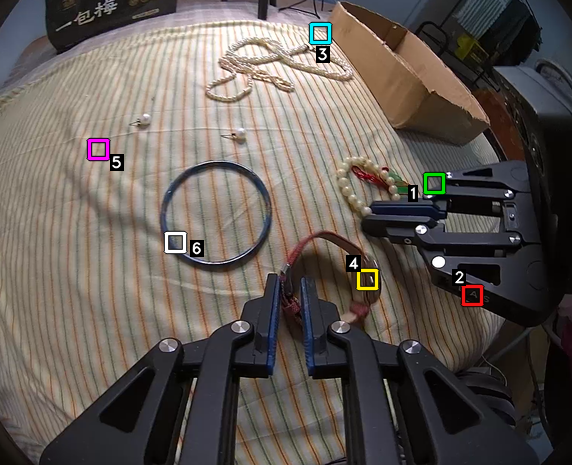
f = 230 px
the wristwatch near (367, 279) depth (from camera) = 13cm
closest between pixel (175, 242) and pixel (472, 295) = Pixel (472, 295)
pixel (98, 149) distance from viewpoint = 13cm
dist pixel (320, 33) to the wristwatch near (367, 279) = 37cm
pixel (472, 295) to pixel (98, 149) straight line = 26cm
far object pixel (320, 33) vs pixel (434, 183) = Pixel (320, 33)
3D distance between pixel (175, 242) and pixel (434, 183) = 24cm
